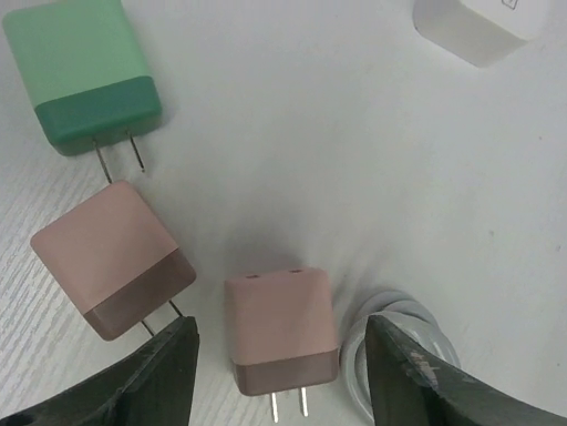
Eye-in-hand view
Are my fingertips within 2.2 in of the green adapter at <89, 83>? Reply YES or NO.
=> NO
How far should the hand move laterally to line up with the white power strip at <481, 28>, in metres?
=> right 0.087 m
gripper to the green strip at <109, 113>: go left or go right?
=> left
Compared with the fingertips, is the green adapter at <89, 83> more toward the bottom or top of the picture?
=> top
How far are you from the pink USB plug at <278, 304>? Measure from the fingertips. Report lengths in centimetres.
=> approximately 2.0 cm
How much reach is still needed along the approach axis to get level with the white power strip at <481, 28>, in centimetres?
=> approximately 13.0 cm
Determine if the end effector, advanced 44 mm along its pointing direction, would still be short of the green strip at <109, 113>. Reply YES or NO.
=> YES
